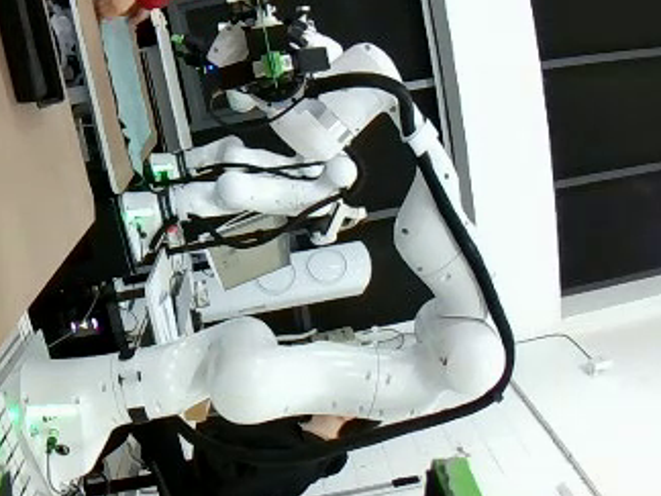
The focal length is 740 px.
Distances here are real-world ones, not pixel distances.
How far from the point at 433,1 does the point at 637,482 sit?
3.176 metres

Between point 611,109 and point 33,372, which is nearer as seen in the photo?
point 33,372

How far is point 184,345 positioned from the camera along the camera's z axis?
107.8cm

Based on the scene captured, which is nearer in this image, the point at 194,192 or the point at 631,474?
the point at 194,192

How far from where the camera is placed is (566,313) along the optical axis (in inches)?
215.16

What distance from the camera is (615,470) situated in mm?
3700

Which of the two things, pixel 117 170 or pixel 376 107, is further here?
pixel 117 170

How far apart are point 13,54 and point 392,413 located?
2.345 ft

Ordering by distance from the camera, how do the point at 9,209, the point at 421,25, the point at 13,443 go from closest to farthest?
the point at 9,209 → the point at 13,443 → the point at 421,25

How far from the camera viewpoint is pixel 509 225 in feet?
16.709

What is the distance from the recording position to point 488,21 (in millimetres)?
4635

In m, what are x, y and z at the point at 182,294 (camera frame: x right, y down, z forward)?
(-0.542, 0.172, 2.677)

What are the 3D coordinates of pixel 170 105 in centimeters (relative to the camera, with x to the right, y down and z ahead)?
(-73.6, -67.2, 335.0)

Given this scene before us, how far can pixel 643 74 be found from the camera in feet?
16.549

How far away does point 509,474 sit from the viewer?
12.657ft

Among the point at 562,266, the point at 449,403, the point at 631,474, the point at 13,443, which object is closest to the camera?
the point at 13,443

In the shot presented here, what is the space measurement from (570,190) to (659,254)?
102.2 centimetres

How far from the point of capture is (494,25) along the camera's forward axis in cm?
464.7

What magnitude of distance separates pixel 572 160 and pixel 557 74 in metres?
0.636

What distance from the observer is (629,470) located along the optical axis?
3.665 metres

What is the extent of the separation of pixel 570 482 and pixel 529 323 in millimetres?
1816

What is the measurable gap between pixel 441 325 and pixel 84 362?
53.7 cm

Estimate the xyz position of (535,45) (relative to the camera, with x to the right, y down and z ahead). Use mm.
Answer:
(1399, -1345, 4733)
